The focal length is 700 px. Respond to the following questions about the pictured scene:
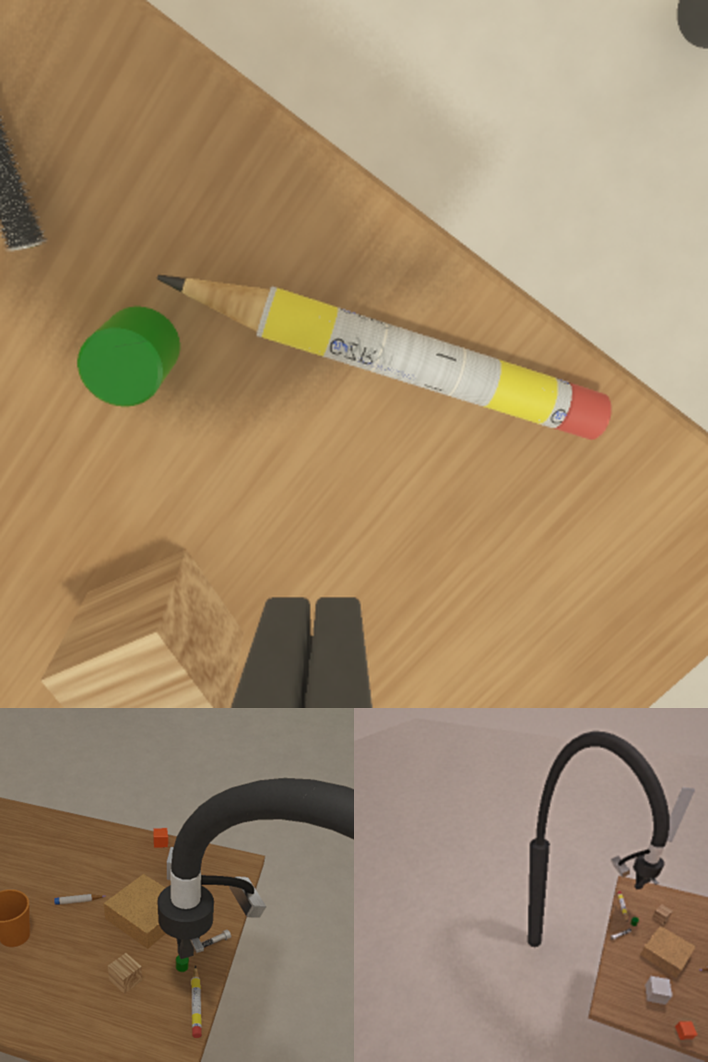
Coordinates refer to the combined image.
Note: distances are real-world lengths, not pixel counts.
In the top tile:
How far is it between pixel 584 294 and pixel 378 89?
0.392 metres

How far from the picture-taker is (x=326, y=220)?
0.205 m

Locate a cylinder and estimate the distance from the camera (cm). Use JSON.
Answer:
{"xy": [129, 356], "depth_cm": 19.3}

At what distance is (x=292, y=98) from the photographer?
88.2 centimetres

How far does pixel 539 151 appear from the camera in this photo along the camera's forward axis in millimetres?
904

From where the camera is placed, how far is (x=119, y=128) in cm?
19.6

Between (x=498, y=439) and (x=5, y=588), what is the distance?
0.594 ft

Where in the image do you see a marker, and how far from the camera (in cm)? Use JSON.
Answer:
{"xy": [405, 356], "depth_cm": 20.3}

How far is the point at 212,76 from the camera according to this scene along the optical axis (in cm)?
19.2

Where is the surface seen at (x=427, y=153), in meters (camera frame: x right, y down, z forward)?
(0.094, -0.258, 0.905)

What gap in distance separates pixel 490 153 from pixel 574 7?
191mm

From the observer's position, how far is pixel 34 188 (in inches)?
7.93

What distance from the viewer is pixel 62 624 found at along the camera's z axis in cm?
25.3

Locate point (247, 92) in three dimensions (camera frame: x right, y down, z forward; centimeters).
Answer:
(-2.9, -7.1, 19.4)

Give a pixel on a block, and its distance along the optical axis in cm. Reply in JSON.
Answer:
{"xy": [148, 659], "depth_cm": 20.8}

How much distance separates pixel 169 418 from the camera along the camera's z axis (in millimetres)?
226
